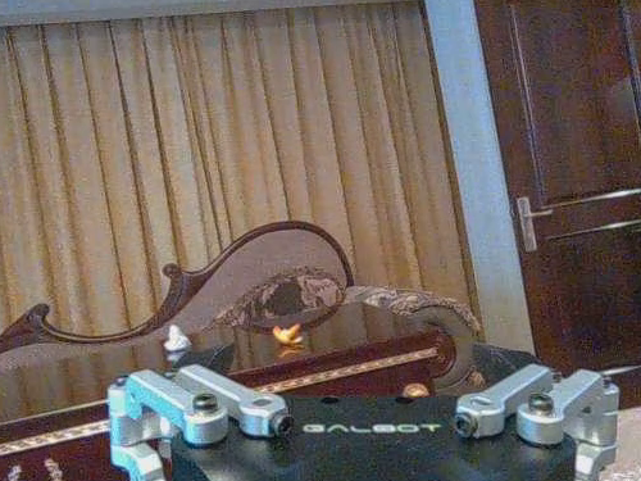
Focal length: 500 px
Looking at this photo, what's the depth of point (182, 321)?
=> 2.22 metres
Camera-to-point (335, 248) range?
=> 2.41 metres
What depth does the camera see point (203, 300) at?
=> 2.26 metres
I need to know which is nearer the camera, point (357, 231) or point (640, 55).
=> Point (640, 55)
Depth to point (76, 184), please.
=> 2.68 metres
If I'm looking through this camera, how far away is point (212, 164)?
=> 2.85 metres
